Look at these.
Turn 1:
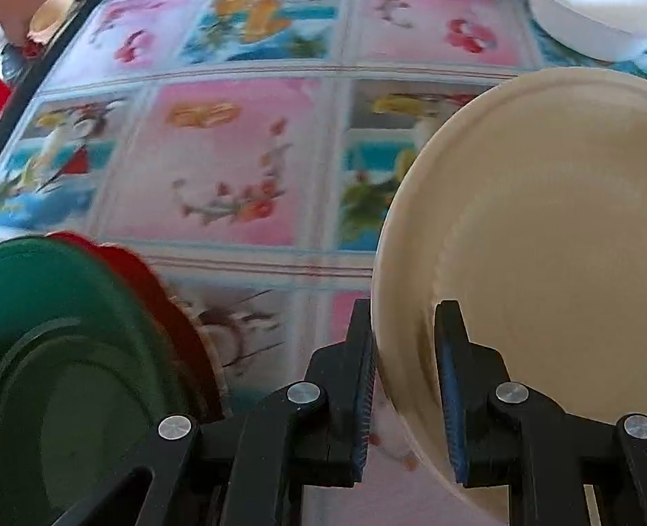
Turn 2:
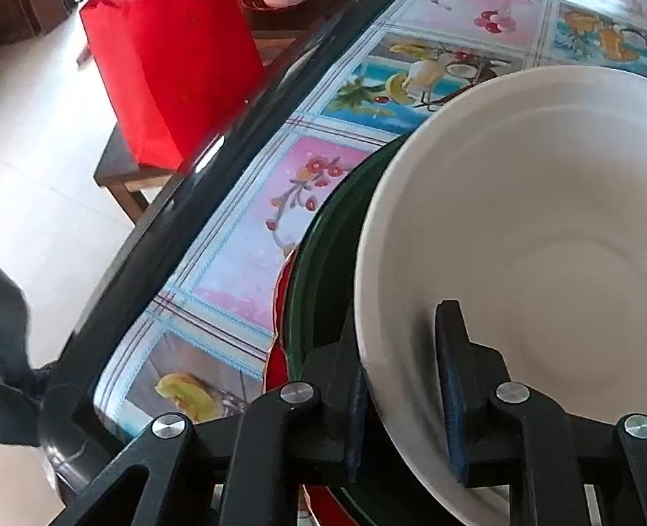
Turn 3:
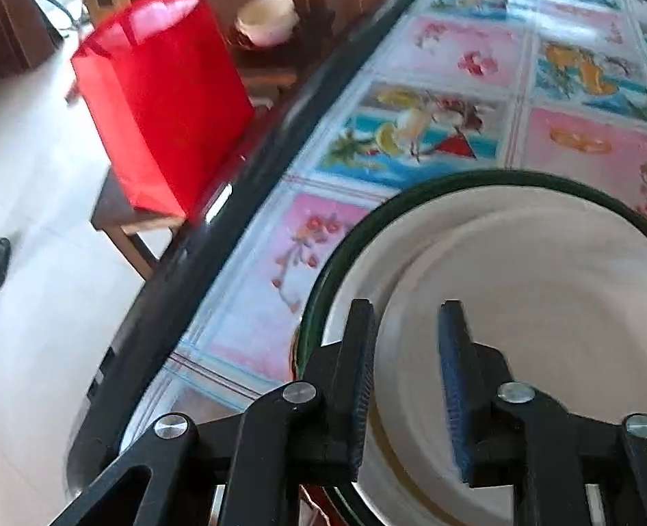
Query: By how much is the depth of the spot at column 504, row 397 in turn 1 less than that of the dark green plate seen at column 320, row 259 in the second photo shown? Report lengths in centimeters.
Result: 5.1 centimeters.
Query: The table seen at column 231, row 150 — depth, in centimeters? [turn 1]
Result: Approx. 24.8 centimeters.
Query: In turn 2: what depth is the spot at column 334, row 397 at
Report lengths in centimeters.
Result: Approx. 8.3 centimeters.
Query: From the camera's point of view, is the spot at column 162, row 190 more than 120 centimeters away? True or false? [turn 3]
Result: False.
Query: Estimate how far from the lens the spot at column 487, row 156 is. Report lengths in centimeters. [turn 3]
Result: Approx. 27.9 centimeters.
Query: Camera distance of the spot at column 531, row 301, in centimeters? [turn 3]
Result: Approx. 15.0 centimeters.
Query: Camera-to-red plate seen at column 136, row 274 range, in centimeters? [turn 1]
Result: Approx. 16.5 centimeters.
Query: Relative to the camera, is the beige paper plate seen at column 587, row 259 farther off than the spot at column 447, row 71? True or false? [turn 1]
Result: False.
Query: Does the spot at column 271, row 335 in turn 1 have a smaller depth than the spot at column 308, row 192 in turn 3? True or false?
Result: True.
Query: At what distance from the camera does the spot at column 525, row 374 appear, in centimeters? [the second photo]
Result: Approx. 12.8 centimeters.
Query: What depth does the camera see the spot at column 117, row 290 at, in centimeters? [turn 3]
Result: Approx. 121.1 centimeters.
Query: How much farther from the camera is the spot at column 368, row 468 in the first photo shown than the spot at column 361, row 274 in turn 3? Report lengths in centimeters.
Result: 2.8 centimeters.
